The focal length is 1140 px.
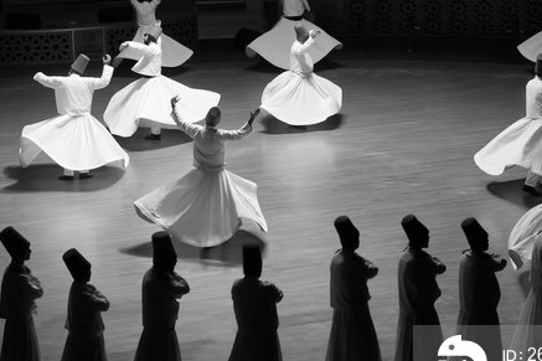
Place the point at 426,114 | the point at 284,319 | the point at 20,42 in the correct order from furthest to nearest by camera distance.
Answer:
the point at 20,42
the point at 426,114
the point at 284,319

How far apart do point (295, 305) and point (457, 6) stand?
13.0 m

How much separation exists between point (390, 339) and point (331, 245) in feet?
6.33

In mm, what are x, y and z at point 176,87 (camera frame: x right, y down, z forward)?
(-1080, -1067, 13009)

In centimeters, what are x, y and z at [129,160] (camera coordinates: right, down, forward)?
(-151, -21, 1211)

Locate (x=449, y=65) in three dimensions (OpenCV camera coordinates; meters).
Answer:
(2.69, -1.74, 17.33)

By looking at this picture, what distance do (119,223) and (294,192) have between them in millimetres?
1814

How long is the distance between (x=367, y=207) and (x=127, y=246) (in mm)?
2288

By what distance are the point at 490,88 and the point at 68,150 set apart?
6.69m

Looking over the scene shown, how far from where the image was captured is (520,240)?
8472 millimetres

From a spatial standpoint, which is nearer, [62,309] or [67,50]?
[62,309]

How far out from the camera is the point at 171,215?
9.07 meters

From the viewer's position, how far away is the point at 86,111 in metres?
11.2

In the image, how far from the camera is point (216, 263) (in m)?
9.03

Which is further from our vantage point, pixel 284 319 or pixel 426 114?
pixel 426 114

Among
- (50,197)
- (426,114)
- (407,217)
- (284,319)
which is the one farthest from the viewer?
(426,114)

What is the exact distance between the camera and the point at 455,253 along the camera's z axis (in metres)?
9.10

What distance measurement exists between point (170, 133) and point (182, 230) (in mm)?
4476

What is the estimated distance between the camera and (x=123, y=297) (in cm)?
833

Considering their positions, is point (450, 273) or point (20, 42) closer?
point (450, 273)

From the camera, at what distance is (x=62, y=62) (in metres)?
17.8

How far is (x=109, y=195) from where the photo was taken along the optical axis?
10.9 m

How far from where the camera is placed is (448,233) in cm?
959
